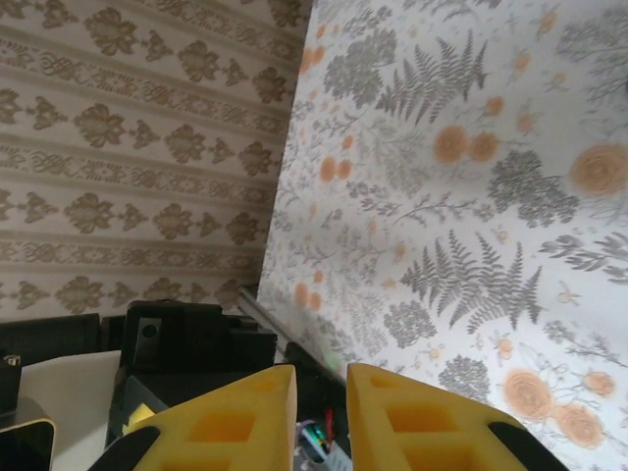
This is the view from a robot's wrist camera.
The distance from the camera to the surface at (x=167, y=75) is 634 millimeters.
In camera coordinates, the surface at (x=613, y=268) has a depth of 283 millimeters.
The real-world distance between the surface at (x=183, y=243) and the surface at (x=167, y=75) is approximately 296 millimeters.
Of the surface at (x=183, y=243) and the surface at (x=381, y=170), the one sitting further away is the surface at (x=183, y=243).
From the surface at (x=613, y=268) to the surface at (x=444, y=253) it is 149 millimeters.
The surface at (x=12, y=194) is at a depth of 561 millimeters.
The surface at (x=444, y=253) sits 404 millimeters from the camera.
